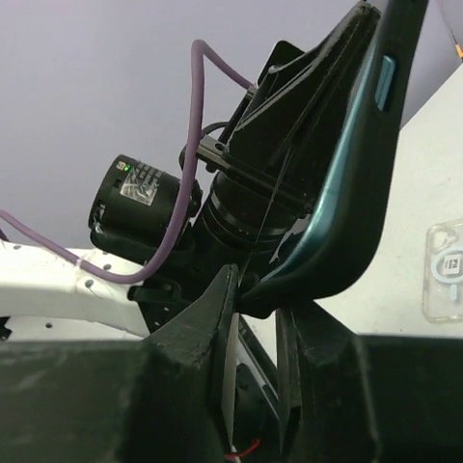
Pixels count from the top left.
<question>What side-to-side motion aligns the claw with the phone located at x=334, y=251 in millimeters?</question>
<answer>right by 18 mm</answer>
